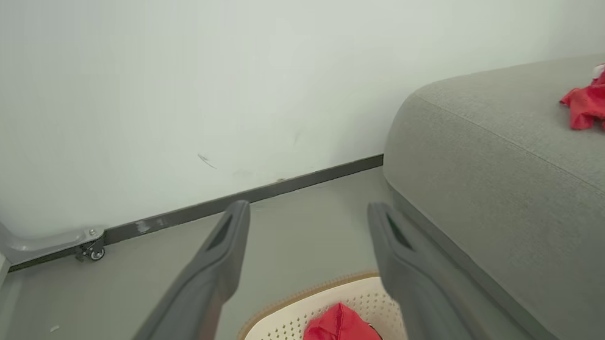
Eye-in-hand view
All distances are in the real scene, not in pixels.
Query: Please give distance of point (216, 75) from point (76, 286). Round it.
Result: Roughly 0.59 metres
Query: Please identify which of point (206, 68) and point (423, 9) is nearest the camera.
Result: Point (206, 68)
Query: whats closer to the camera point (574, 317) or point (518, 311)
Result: Point (574, 317)
